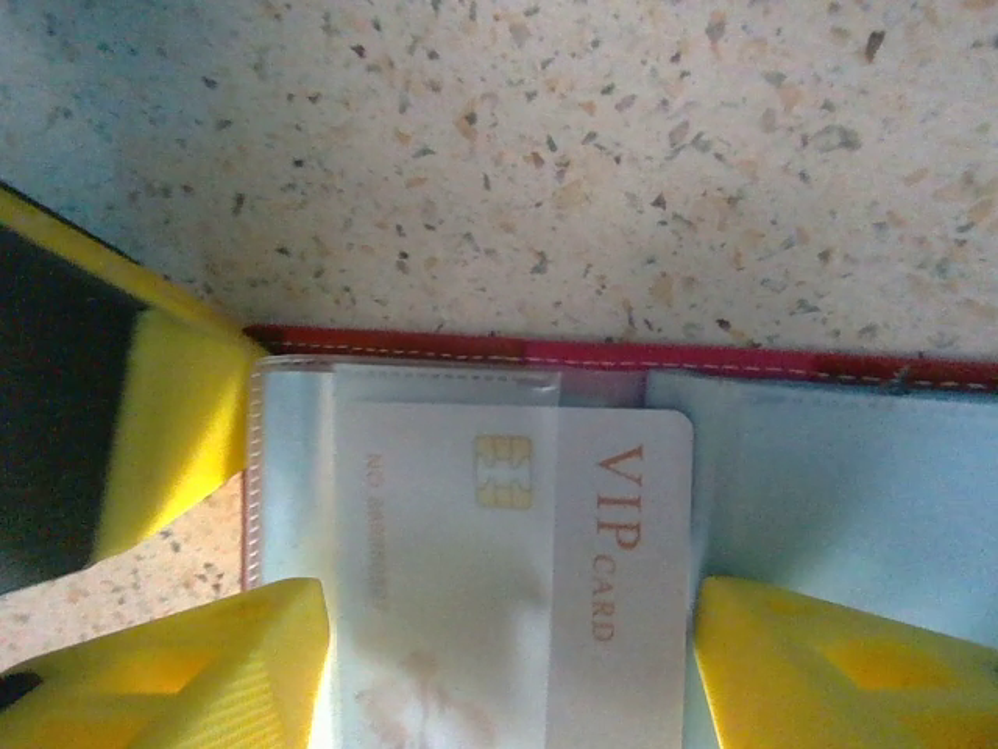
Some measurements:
If this image were a map with north pointing down, which of the chip at (504, 470) or the credit card at (515, 593) would lie further north?
A. the chip
B. the credit card
Answer: B. the credit card
Cutting away the image from the bottom up, is the credit card at (515, 593) gone before the chip at (504, 470)?
A. no
B. yes
Answer: B. yes
